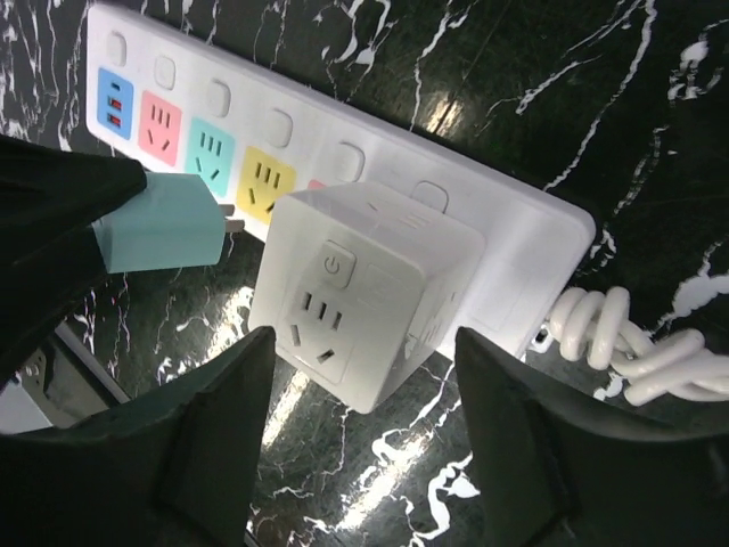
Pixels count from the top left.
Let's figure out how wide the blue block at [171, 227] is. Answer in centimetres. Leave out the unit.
4.7
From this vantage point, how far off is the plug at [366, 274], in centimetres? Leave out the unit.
13.6
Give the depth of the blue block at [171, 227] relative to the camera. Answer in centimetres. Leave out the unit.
16.8
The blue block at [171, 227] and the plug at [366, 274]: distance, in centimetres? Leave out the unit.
8.2
